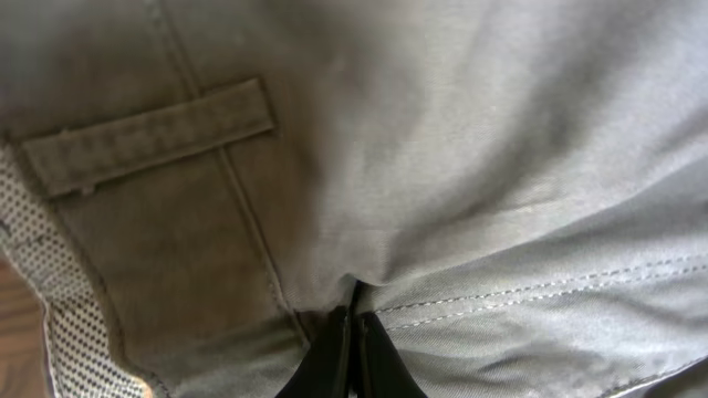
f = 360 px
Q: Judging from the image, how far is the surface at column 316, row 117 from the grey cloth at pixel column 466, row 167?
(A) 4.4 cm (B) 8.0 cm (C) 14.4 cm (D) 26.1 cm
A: A
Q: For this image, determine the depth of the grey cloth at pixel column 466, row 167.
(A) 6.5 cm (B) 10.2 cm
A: B
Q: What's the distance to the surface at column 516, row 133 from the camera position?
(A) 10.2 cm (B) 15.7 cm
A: A
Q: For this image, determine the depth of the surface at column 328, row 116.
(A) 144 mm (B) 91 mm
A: B
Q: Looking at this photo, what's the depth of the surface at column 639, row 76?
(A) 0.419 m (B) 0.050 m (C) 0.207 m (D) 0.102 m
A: D
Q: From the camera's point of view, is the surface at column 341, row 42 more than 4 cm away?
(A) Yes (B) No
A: A
